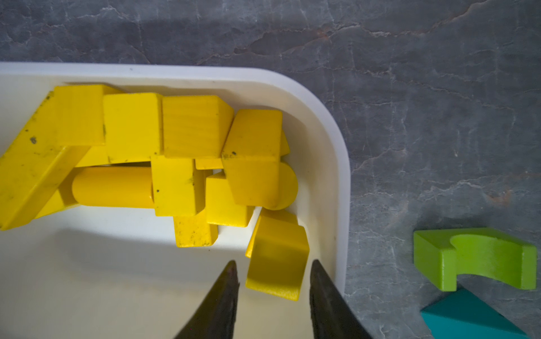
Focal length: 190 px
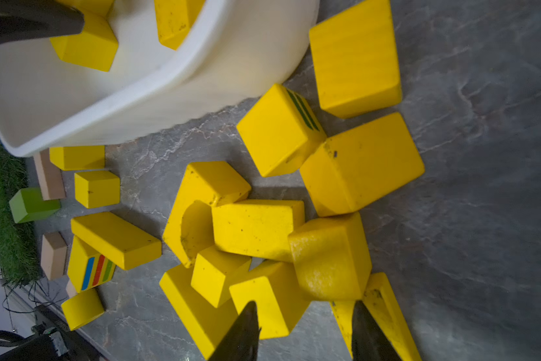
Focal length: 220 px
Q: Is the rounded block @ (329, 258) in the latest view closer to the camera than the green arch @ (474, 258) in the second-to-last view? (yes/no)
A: Yes.
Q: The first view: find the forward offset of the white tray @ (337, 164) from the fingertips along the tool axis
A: About 1.7 cm.
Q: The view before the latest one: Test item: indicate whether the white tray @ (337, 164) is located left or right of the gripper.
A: Right.
